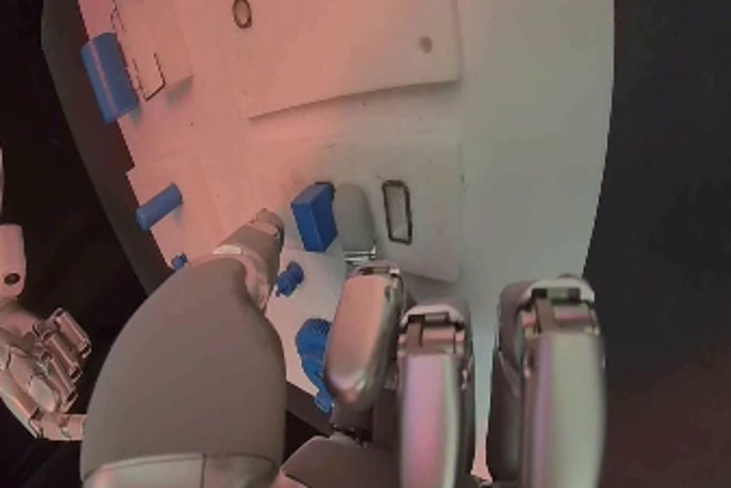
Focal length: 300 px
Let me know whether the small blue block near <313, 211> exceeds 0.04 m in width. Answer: nope
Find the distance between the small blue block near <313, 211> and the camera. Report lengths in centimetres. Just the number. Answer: 13.2
